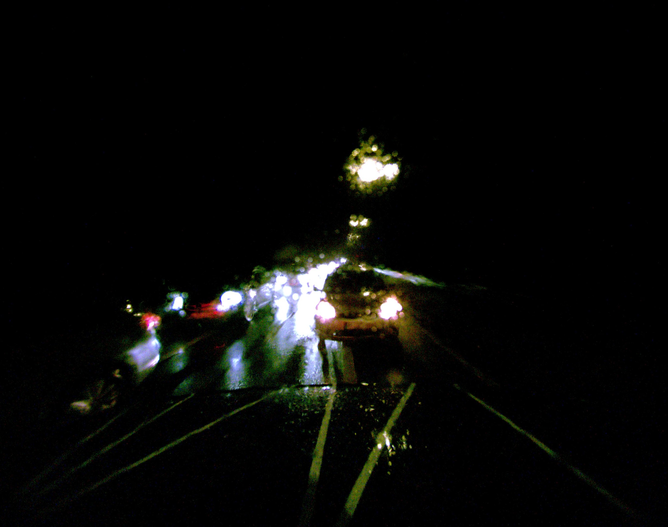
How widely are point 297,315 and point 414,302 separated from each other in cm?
430

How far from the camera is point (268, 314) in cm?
803

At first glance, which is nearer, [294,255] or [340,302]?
[340,302]

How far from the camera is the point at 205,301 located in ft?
18.5

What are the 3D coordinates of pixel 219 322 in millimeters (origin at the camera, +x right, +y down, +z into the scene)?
(-2793, 1357, 5642)

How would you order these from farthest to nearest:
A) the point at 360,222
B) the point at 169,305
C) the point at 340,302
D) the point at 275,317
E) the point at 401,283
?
1. the point at 360,222
2. the point at 401,283
3. the point at 275,317
4. the point at 169,305
5. the point at 340,302

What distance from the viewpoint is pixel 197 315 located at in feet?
18.5

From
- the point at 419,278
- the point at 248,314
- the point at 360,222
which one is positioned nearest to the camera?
the point at 248,314

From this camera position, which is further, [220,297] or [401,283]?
[401,283]

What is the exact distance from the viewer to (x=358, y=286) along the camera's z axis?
6187 millimetres

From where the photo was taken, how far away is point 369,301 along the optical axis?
4.60 metres

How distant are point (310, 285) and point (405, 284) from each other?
5.50m

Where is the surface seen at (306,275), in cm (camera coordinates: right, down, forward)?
(-174, 54, 1415)

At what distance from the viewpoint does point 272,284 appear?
29.4ft

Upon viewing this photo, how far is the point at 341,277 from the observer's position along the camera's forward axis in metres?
5.67

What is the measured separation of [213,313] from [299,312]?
9.97ft

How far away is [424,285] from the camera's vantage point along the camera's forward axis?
984cm

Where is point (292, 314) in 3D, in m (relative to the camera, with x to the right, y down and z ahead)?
(-1.44, 1.62, 7.90)

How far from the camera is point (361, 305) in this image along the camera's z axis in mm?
4398

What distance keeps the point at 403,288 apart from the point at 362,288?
6.88 m

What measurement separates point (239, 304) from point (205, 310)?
79cm

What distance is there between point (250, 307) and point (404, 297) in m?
6.57

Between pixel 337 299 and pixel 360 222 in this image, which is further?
pixel 360 222
